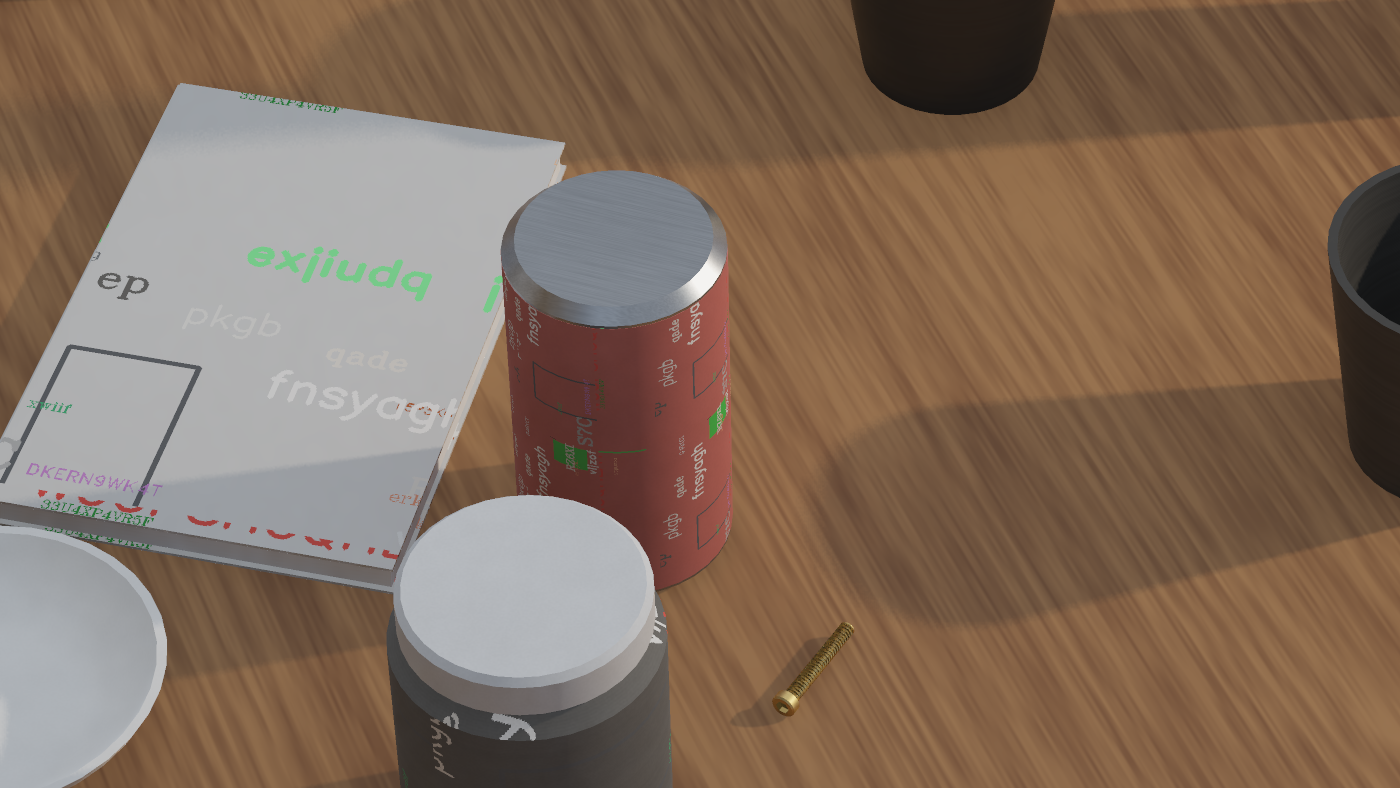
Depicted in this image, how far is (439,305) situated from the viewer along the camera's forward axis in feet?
4.771

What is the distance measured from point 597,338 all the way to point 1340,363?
24.7 cm

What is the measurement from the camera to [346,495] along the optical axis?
54.93 inches

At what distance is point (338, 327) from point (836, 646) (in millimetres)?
206

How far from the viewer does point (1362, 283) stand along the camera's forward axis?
1400mm

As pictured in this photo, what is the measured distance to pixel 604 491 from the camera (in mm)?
1341

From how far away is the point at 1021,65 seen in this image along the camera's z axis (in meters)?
1.525

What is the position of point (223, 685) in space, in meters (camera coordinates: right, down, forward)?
(-0.143, 0.087, 1.356)

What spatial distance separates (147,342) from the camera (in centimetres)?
144.5

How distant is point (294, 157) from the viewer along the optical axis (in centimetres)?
150.6

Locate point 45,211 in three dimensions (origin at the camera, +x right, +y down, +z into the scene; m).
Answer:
(-0.218, -0.061, 1.506)

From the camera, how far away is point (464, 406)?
1.436 metres

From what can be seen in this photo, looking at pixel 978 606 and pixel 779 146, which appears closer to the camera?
pixel 978 606

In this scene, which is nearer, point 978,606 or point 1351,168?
point 978,606

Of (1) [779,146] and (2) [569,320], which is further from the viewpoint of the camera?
(1) [779,146]

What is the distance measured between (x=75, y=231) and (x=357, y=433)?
14.7cm

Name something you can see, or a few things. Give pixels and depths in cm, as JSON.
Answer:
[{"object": "can", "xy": [624, 360], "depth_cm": 130.2}, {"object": "jar", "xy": [529, 652], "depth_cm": 121.3}]

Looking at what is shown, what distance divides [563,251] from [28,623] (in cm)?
20.6
